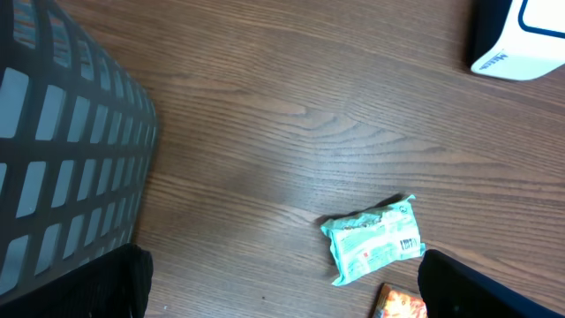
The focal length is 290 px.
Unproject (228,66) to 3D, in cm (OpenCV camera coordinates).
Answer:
(-6.7, -11.4, 34.8)

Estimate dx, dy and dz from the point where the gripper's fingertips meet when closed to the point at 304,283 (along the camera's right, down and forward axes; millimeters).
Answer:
(26, 119, 259)

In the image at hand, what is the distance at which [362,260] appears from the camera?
1.094 feet

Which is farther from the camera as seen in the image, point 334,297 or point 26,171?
point 334,297

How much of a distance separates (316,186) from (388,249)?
11.3 centimetres

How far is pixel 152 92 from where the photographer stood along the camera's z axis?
343 millimetres

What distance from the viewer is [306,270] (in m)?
0.354

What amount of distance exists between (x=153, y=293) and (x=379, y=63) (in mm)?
397

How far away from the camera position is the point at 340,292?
1.171 feet

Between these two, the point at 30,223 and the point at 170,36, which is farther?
the point at 170,36

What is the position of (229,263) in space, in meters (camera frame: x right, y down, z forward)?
(-0.065, 0.126, 0.349)

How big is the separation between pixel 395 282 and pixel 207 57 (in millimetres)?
364

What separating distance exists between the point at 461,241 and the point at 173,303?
369mm

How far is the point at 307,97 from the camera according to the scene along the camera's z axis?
13.94 inches

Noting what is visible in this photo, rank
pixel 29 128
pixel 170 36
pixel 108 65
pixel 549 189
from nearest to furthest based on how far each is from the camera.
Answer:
1. pixel 29 128
2. pixel 108 65
3. pixel 170 36
4. pixel 549 189

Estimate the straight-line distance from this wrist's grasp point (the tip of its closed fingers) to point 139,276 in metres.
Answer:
0.047

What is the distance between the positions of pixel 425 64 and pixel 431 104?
0.051m

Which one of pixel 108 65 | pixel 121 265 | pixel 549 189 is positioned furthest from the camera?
pixel 549 189

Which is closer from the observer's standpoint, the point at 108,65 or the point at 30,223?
the point at 30,223

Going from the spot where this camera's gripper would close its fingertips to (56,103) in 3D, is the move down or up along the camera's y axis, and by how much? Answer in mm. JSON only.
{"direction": "up", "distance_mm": 61}

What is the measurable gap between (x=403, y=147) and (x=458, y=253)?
0.154 m

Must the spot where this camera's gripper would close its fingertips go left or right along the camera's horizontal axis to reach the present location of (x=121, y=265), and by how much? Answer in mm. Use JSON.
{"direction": "left", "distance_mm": 46}

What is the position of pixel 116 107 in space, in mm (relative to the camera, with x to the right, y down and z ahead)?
(-119, -38, 203)

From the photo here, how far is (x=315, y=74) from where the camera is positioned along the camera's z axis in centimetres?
35.5

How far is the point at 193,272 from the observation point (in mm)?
347

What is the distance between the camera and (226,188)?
13.73 inches

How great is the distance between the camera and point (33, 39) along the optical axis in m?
0.120
